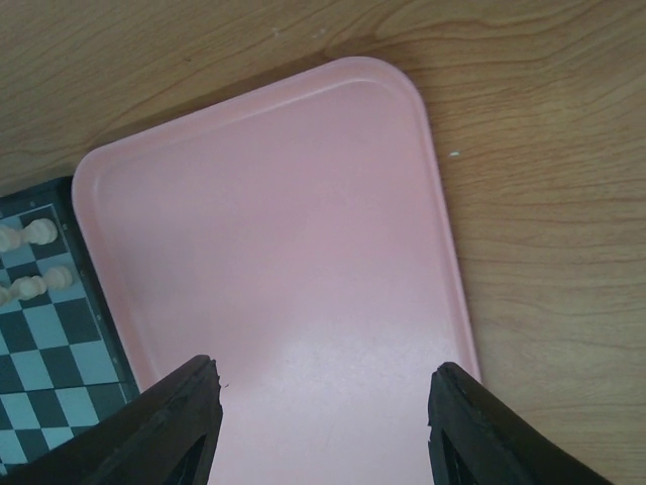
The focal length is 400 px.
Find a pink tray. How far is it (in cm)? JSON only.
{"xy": [267, 232], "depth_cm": 22.8}
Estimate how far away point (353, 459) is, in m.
0.247
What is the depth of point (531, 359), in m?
0.204
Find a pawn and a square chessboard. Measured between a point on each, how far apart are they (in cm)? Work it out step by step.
Pawn: pixel (41, 232), depth ≈ 25.1 cm
Square chessboard: pixel (66, 374), depth ≈ 28.6 cm
Difference in the image plane ≈ 10.3 cm
Depth difference = 28.6 − 25.1 = 3.5 cm
Straight-line distance = √(difference in the image plane² + depth difference²) = √(10.3² + 3.5²) = 10.9 cm
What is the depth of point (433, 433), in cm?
8.9
